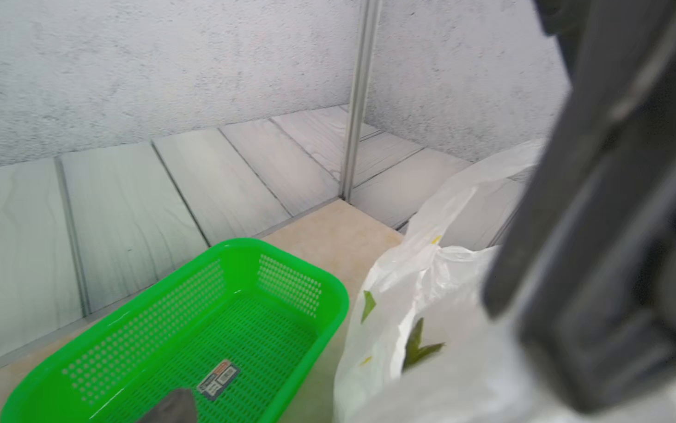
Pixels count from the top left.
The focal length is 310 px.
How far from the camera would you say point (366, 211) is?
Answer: 924 millimetres
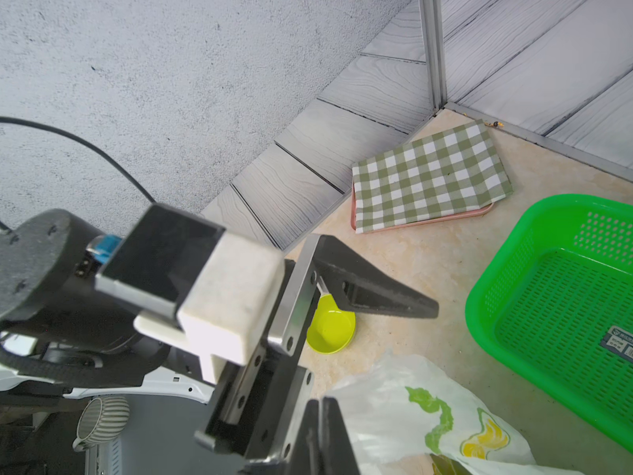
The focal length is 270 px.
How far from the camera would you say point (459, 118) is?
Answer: 660 millimetres
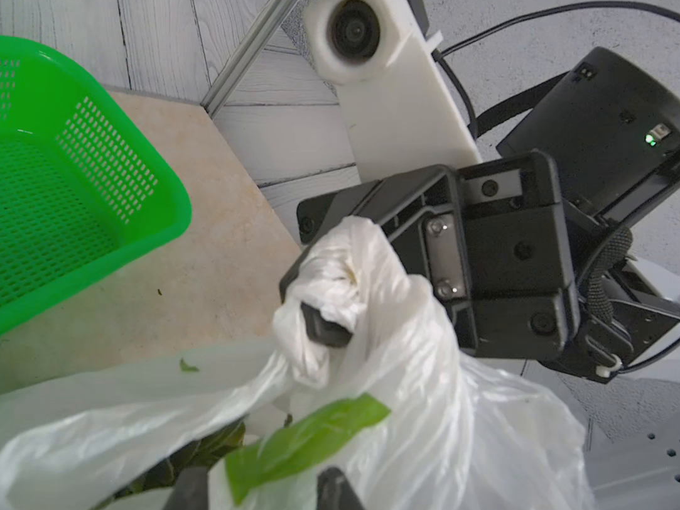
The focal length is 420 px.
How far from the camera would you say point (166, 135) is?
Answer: 654 millimetres
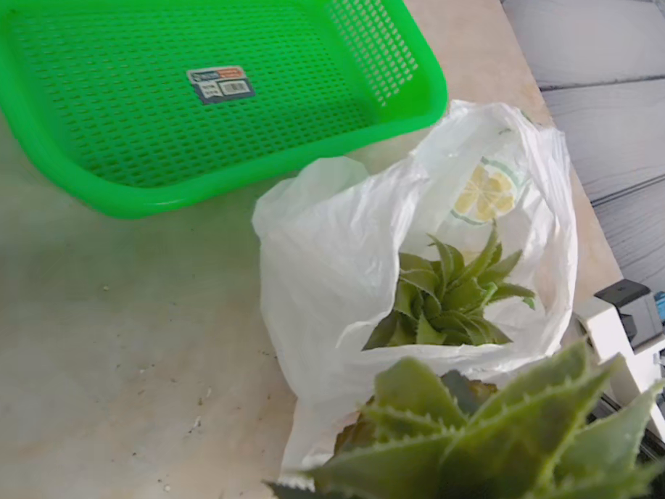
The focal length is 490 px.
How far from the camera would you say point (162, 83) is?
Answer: 481 millimetres
